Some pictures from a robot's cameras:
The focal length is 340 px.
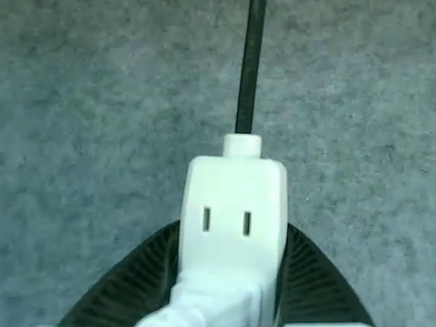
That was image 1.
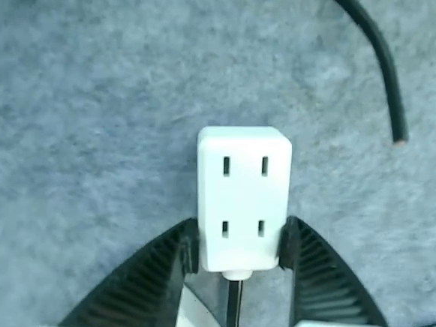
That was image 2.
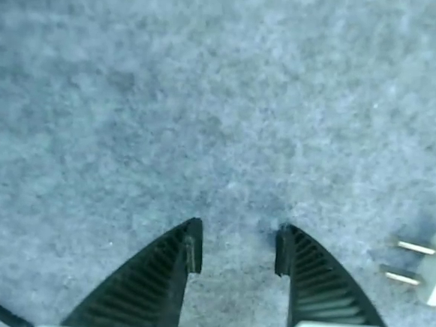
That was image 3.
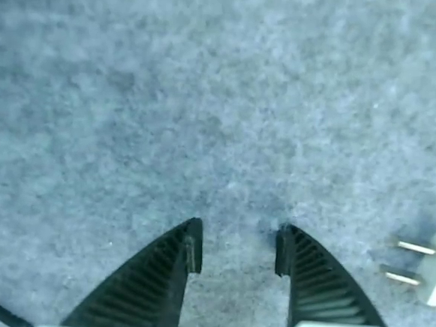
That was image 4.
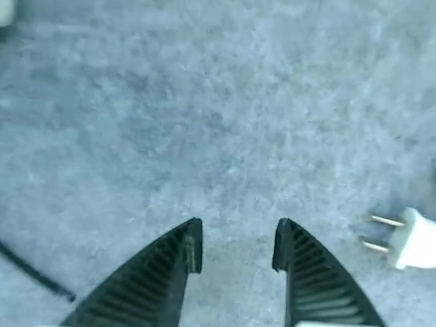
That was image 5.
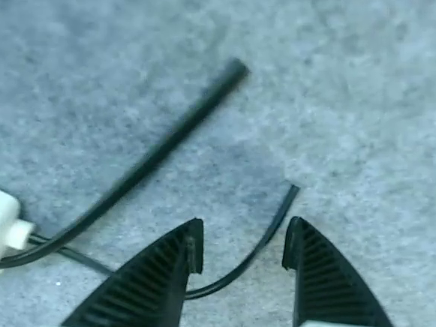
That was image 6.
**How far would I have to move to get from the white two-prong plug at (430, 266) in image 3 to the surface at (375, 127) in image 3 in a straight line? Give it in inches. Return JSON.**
{"estimate_in": 2.1}

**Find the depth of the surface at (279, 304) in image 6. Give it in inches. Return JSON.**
{"estimate_in": 6.2}

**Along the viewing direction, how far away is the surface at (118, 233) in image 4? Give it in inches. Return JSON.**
{"estimate_in": 4.6}

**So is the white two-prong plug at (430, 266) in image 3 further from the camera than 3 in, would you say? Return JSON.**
{"estimate": true}

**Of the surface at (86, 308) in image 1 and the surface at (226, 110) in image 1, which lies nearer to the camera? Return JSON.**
{"estimate": "surface at (86, 308) in image 1"}

